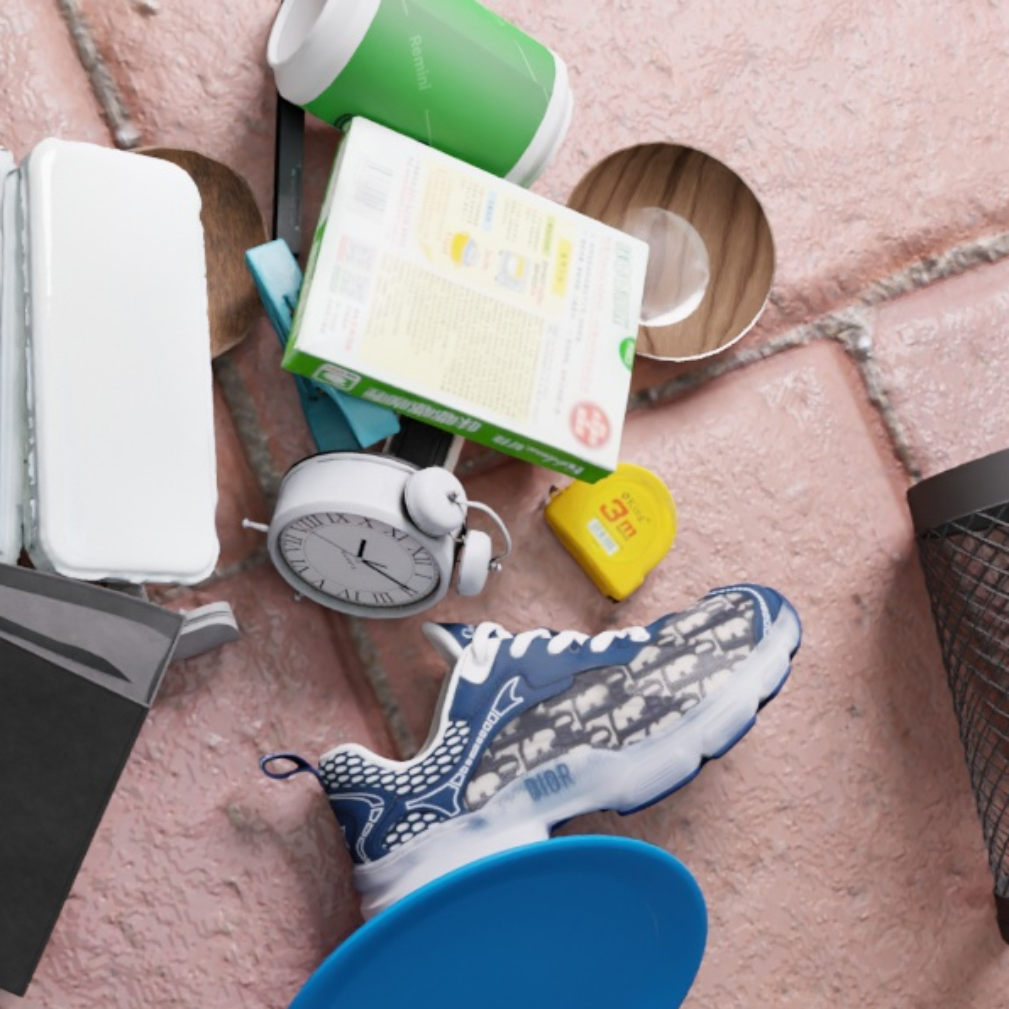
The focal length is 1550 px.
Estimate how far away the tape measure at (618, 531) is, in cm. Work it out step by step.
Edges: (554, 491), (636, 591)
Real size across the line of sight ≈ 6.7 cm
Size in pixels = √((636 − 554)² + (591 − 491)²) = 129 px
Depth = focal length × real size ÷ size in pixels = 1550 × 6.7 ÷ 129 = 80.5 cm
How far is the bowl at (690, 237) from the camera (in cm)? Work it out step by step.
Edges: (636, 144), (730, 347)
Real size across the line of sight ≈ 12.0 cm
Size in pixels = √((730 − 636)² + (347 − 144)²) = 224 px
Depth = focal length × real size ÷ size in pixels = 1550 × 12.0 ÷ 224 = 83.0 cm
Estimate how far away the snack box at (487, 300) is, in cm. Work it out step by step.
Edges: (312, 235), (635, 353)
Real size across the line of sight ≈ 16.6 cm
Size in pixels = √((635 − 312)² + (353 − 235)²) = 344 px
Depth = focal length × real size ÷ size in pixels = 1550 × 16.6 ÷ 344 = 74.8 cm
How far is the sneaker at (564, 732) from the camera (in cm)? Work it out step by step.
Edges: (328, 801), (796, 613)
Real size across the line of sight ≈ 24.8 cm
Size in pixels = √((796 − 328)² + (801 − 613)²) = 504 px
Depth = focal length × real size ÷ size in pixels = 1550 × 24.8 ÷ 504 = 76.3 cm
